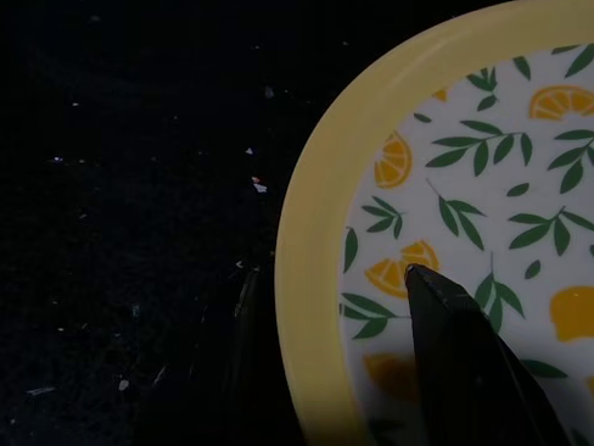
### Out of the point at (450, 111) and the point at (471, 263), which one is the farther away? Tell me briefly.
That's the point at (450, 111).

### The point at (105, 336) — depth? Answer in cm. A rough figure will do. Tell me briefly.
Looks like 12 cm.

### What is the distance between the point at (82, 204) and the point at (450, 111), measured point to point? Answer in cm. A rough figure will do. Tell me briefly.
Best guess: 11 cm.

### Give the 3D distance separating the point at (471, 263) and the point at (105, 336). Answer in cm. A rough figure will do. Tell me briefly.
roughly 9 cm

### Estimate depth: the point at (463, 218). Answer in cm. A rough figure will do. Tell me briefly.
I'd say 13 cm.

### What's the straight distance from the point at (463, 218) over to the point at (121, 235)? Answer in cm. A rough figure will do. Tell me briefly.
Roughly 9 cm in a straight line.

### What's the distance to the point at (448, 138) from the camera position? Answer in cm. A rough figure will do. Tell me briefly.
Roughly 14 cm.

